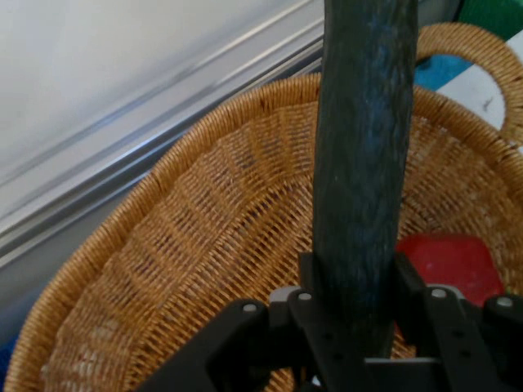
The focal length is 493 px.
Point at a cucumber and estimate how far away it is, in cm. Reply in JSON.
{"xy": [364, 162], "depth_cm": 14.9}
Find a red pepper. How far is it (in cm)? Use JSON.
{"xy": [448, 260], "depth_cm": 30.7}
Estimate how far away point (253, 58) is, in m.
0.53
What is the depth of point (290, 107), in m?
0.39
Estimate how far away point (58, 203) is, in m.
0.47
